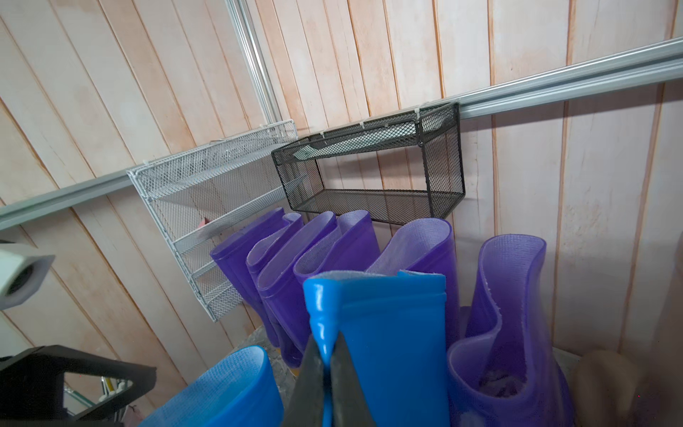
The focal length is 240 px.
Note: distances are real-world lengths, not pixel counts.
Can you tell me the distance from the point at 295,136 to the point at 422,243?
0.48 m

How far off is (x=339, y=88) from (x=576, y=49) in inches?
14.44

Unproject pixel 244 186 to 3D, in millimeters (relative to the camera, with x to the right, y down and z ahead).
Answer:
(-217, -58, 627)

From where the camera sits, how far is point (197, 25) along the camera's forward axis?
551 millimetres

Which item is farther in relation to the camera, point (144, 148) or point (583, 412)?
point (144, 148)

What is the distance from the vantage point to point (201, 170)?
1.629ft

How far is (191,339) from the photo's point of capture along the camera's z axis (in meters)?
0.58

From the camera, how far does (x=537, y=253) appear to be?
19.9cm

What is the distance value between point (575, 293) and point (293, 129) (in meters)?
0.64

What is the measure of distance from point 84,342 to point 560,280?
0.84 m

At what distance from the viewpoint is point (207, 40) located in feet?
1.86

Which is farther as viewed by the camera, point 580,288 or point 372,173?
point 372,173

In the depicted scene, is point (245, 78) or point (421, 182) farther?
point (245, 78)

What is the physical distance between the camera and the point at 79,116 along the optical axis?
436mm

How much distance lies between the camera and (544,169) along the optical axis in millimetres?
338

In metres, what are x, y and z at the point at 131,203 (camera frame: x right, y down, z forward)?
(-0.407, -0.014, 0.496)

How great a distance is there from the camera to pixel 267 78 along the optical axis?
64.3cm

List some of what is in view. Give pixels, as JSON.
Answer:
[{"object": "upright blue boot", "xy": [387, 333]}]
